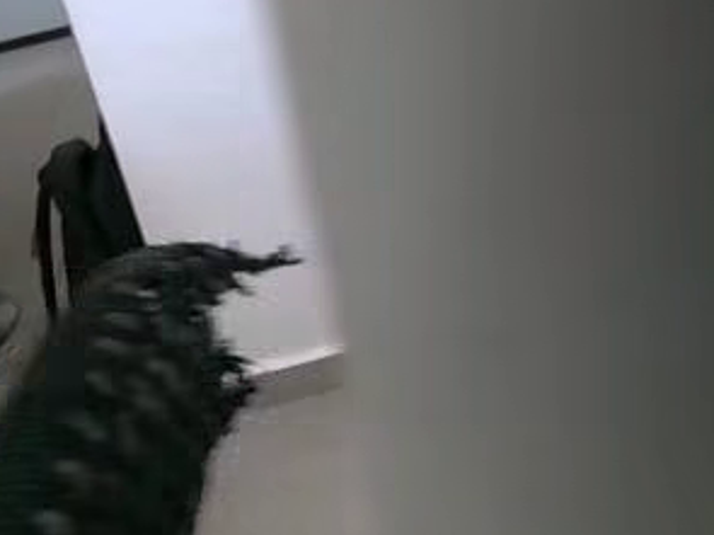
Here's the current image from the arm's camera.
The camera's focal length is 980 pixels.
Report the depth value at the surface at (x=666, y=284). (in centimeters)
9.0 centimeters
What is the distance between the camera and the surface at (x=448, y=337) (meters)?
0.079 meters
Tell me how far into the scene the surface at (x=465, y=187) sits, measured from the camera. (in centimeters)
7.1 centimeters
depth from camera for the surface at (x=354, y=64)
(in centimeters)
7.6 centimeters
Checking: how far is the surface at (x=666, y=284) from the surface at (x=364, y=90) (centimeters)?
3.5 centimeters
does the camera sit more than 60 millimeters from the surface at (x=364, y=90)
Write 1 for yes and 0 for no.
1
